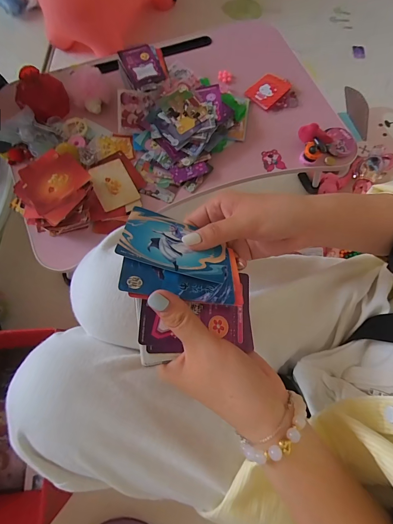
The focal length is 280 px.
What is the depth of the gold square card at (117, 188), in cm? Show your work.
Edges: (102, 163), (124, 206)
Actual span ~ 8.0 cm
Span in the image = sqrt((124 - 102)**2 + (206 - 163)**2) = 48 px
Distance from the camera = focal length * actual span / span in the image = 280 * 8.0 / 48 = 46.7 cm
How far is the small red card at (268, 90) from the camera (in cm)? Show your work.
Edges: (255, 103), (282, 78)
Actual span ~ 7.1 cm
Span in the image = sqrt((282 - 255)**2 + (103 - 78)**2) = 37 px
Distance from the camera = focal length * actual span / span in the image = 280 * 7.1 / 37 = 53.7 cm
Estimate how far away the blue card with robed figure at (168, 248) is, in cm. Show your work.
Edges: (123, 229), (226, 263)
Actual span ~ 8.8 cm
Span in the image = sqrt((226 - 123)**2 + (263 - 229)**2) = 108 px
Distance from the camera = focal length * actual span / span in the image = 280 * 8.8 / 108 = 22.8 cm
